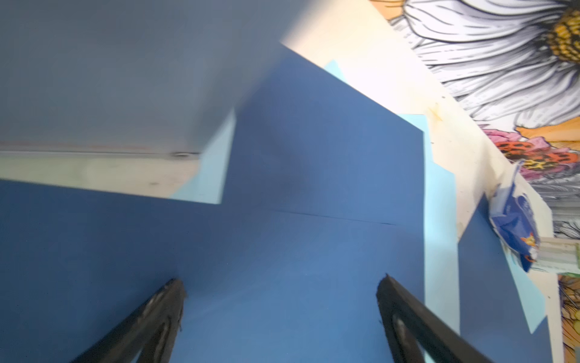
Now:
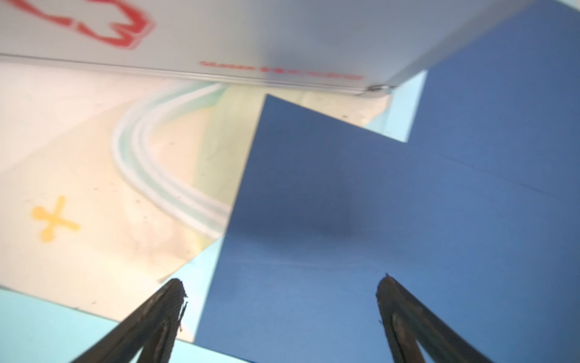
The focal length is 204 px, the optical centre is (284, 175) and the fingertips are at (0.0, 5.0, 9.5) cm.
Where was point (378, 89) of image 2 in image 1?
[184, 156]
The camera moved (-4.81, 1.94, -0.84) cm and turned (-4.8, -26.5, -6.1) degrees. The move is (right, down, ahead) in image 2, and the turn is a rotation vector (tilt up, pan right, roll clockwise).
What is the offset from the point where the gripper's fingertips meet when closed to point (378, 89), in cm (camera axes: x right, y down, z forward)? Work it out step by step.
Match in image 1: (184, 156)
Lens distortion: small
Corrected for the turn = (184, 156) rotated by (4.8, 26.5, 6.1) degrees = (288, 136)
Shift in x = 288 − 378 = -90 px
Pixels from centre = 288 − 284 = 4 px
Depth = (focal length × move right − pixels from centre × move ahead) / shift = (204 × (-4.81) − 4 × (-0.84)) / (-90) = (-981.24 − (-3.36)) / (-90) = -977.88 / (-90) = 10.9 cm
Right of the camera ≈ 5.1 cm
Down from the camera ≈ -4.3 cm
From the fingertips = (right, down, depth) − fingertips = (5.1, -4.3, 10.9) − (0.0, 5.0, 9.5) = (5.1, -9.3, 1.4) cm
Is that point where the fingertips would close? no
